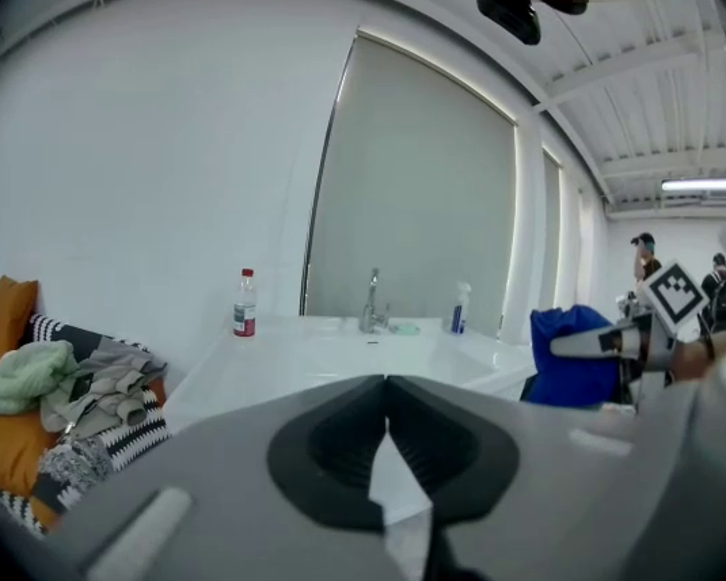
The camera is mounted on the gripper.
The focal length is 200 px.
Out of point <253, 331> and point <440, 257>, closest to the camera is point <253, 331>.
The distance between the lens and point <402, 291> is 110.2 cm.
The camera is separated from point <475, 139> by 110.3 cm.
The estimated depth of point <335, 245> from the camera is 94.9 cm.
Of the two, point <238, 376> and point <239, 258>, the farther is point <239, 258>.
